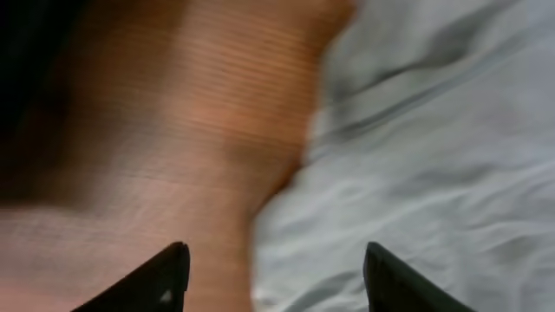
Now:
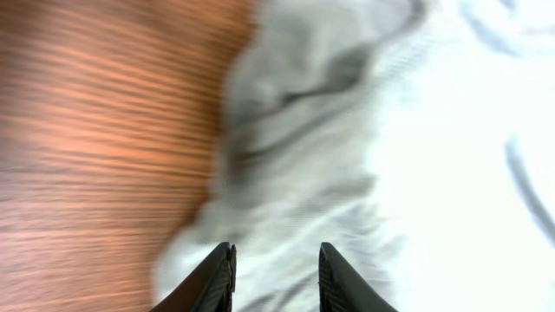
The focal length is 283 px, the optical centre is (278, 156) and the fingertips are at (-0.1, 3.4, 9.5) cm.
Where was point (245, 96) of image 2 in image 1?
[343, 72]
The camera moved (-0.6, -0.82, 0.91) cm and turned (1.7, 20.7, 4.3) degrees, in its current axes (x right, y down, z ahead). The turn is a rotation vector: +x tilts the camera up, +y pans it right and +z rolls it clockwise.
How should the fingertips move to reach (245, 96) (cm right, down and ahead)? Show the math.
In image 1: (343, 72)
Lens distortion: small
With the camera's turn undone = (343, 72) rotated by (-1.7, -20.7, -4.3) degrees = (233, 81)
Disparity in y = 81 − 96 = -15 px
Pixels from centre = 81 − 156 = -75 px
Depth = (focal length × move down − pixels from centre × move ahead) ÷ disparity = (283 × (-0.82) − (-75) × 0.91) ÷ (-15) = (-232.06 − (-68.25)) ÷ (-15) = -163.81 ÷ (-15) = 10.9 cm
Right of the camera = (x − centre x) × depth ÷ focal length = (245 − 278) × 10.9 ÷ 283 = -1.3 cm
Down from the camera = (y − centre y) × depth ÷ focal length = (96 − 156) × 10.9 ÷ 283 = -2.3 cm
From the fingertips = (right, down, depth) − fingertips = (-1.3, -2.3, 10.9) − (-0.1, 3.4, 9.5) = (-1.2, -5.7, 1.4) cm
Would closing now pinch that exact spot? no
